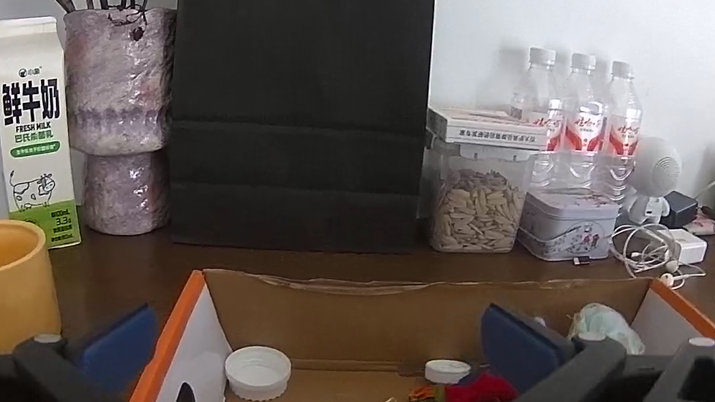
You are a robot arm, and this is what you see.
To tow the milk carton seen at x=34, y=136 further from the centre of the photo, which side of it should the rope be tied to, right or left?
left
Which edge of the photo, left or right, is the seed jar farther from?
left
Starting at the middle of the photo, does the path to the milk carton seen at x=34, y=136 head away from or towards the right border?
away from
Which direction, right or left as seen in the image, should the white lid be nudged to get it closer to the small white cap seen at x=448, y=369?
right
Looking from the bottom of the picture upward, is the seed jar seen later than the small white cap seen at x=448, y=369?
yes
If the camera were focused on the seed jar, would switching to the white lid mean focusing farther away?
no
